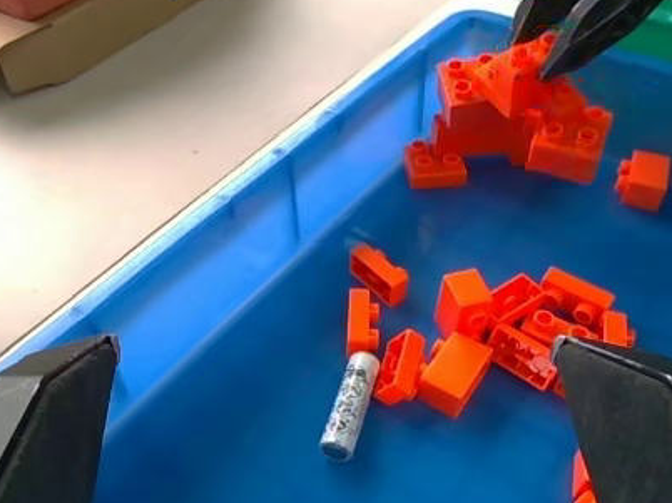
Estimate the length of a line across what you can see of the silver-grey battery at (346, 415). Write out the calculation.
Actual size ≈ 4.3 cm
Opposite edges: (333, 458), (366, 352)
Apparent size = √((366 - 333)² + (458 - 352)²) = 111 px
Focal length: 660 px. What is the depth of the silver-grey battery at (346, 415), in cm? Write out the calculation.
Depth = focal length × actual size / apparent size = 660 × 4.3 / 111 = 25.6 cm
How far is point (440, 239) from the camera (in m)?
0.318
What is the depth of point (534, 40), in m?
0.297
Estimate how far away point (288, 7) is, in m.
0.498
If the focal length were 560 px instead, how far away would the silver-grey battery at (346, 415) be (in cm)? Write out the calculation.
Depth = focal length × actual size / apparent size = 560 × 4.3 / 111 = 21.7 cm
